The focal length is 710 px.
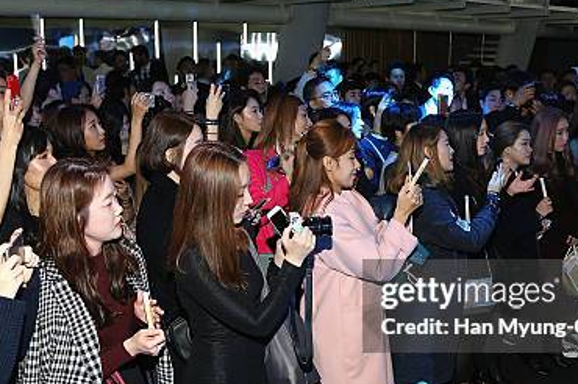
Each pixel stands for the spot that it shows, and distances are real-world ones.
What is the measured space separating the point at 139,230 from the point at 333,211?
3.08ft

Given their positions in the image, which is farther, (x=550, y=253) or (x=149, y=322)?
(x=550, y=253)

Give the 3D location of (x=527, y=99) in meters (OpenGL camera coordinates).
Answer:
(2.60, 1.01, -7.81)

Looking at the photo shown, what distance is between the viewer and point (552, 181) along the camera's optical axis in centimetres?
495

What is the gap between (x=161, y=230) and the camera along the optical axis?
331 cm

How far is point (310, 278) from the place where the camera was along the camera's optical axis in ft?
10.7

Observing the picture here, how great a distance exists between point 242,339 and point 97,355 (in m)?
0.55

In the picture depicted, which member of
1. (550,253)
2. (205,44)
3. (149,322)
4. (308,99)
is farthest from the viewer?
(205,44)

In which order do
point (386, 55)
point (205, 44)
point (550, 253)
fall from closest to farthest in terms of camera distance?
1. point (550, 253)
2. point (205, 44)
3. point (386, 55)

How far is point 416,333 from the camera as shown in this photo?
3.78 meters

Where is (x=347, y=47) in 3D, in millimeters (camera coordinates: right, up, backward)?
(1266, 3131, -15436)

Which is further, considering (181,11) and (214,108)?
(181,11)

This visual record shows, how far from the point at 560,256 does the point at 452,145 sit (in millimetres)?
1403

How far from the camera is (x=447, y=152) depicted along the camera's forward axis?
3.88 meters

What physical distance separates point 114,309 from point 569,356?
3.89 meters

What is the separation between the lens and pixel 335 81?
832cm

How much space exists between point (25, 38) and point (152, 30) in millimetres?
2112

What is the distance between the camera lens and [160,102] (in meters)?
6.54

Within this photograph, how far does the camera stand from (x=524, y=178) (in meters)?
4.82

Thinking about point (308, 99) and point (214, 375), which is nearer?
point (214, 375)

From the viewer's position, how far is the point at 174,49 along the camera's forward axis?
1224 cm

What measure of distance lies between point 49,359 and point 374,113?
17.0ft

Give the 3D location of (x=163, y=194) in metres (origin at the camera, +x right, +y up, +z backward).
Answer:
(-0.61, -0.01, -3.43)
